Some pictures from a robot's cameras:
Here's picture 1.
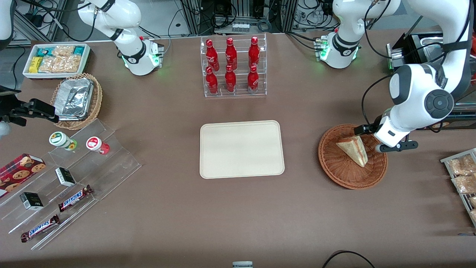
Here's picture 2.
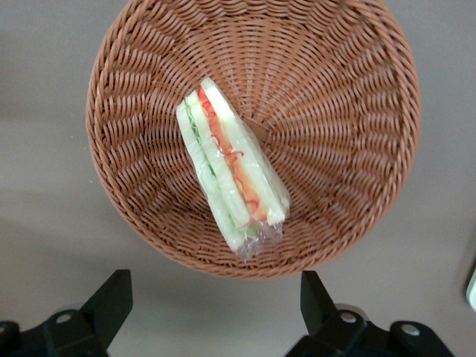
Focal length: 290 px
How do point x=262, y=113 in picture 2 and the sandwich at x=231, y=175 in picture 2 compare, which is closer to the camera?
The nearer one is the sandwich at x=231, y=175 in picture 2.
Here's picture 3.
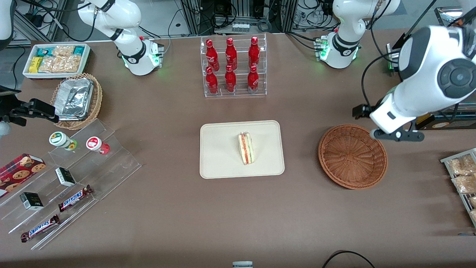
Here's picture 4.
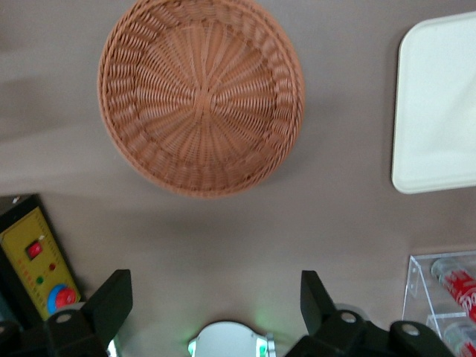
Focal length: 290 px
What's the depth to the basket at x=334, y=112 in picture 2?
Around 28 cm.
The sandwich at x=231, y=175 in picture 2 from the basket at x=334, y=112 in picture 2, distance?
I get 13 cm.
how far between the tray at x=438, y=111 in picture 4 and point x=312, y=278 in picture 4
My estimate is 45 cm.
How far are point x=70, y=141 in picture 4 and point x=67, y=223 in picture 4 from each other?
Best guess: 17 cm.
